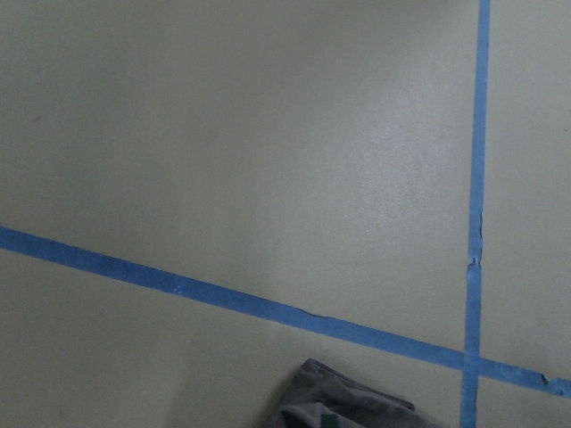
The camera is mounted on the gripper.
Q1. What's the camera depth reading for pixel x=325, y=257, in inches? Leave out the unit.
A1. 9.2

Q2. Give the depth of pixel x=446, y=370 relative to the camera. Use inches. Leave out the unit.
A2. 9.0

Q3. Tell me the distance from the viewpoint to pixel x=481, y=215. Use inches. Leave out the unit.
A3. 10.6

